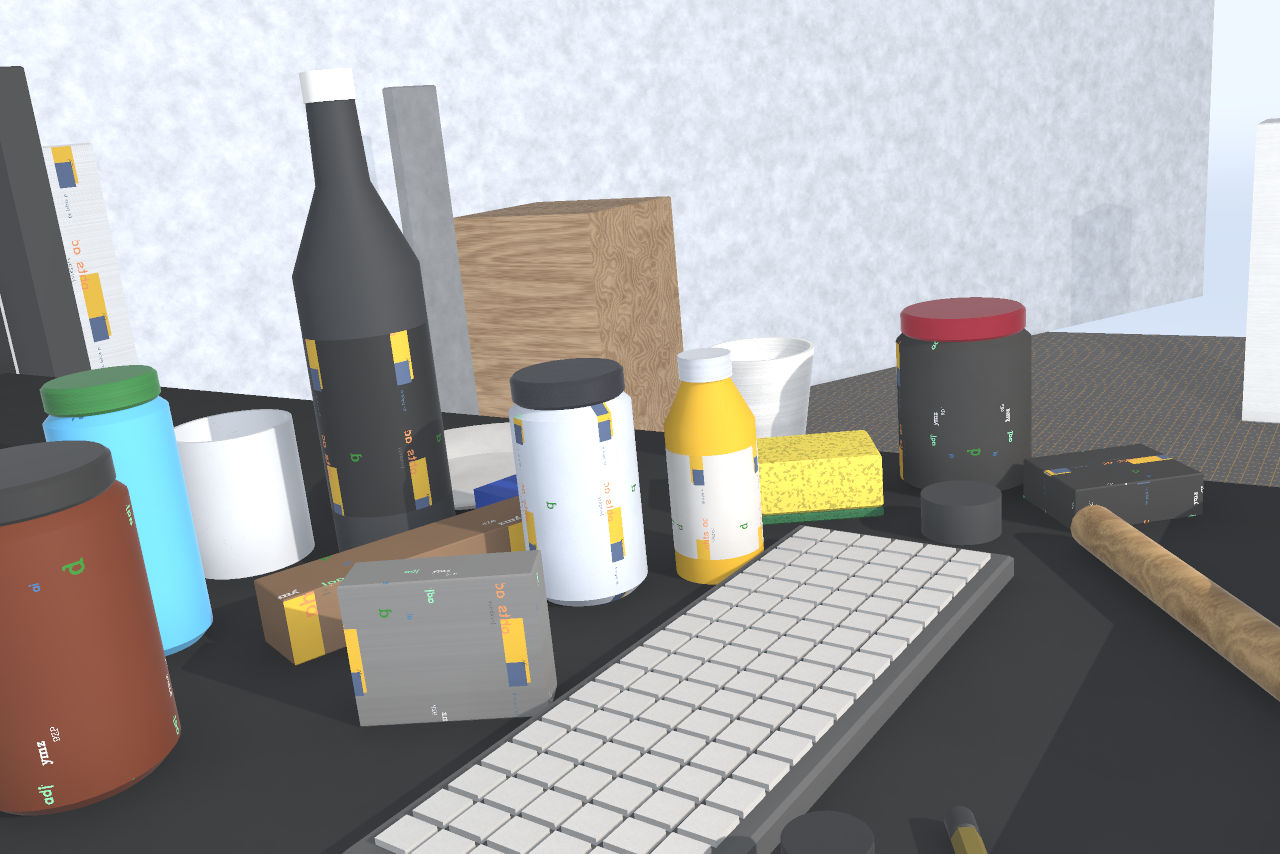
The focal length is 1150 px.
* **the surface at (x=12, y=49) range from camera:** 297.0 centimeters
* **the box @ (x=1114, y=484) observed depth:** 67.2 centimeters
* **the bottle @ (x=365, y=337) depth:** 66.8 centimeters
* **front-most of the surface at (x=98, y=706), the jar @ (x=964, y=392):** The surface at (x=98, y=706)
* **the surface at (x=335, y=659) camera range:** 60.3 centimeters
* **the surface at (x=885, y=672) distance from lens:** 50.8 centimeters
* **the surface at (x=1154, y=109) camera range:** 497.1 centimeters
